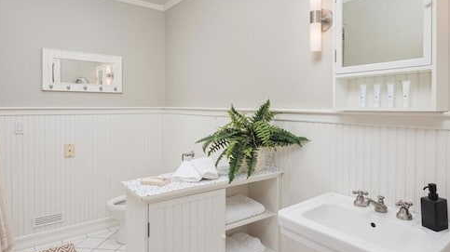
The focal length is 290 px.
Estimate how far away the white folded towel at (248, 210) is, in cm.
187.1
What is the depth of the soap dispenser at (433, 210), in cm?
120.8
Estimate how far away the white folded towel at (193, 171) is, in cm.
167.1
